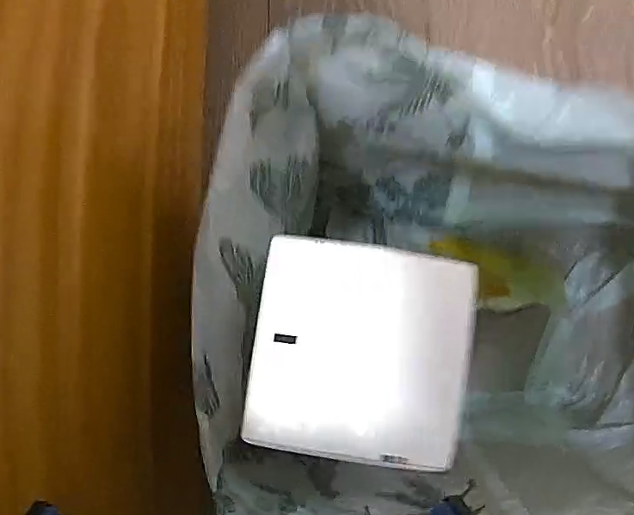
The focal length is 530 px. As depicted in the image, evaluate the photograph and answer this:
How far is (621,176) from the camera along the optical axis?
0.704 ft

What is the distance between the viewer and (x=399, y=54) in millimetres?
191

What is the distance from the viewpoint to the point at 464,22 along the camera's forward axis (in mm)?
413

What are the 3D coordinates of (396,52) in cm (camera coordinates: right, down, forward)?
(3.1, -7.9, 19.0)

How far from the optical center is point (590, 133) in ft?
0.67

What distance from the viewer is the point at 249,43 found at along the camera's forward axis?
0.41 metres

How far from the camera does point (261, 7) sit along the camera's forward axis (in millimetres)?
416

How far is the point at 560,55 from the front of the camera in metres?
0.41

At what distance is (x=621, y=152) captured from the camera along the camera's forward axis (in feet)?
0.68

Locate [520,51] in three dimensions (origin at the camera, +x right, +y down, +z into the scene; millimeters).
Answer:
(176, -183, 410)

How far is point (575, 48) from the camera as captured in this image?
0.41 m

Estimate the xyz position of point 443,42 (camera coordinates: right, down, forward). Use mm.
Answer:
(108, -183, 411)
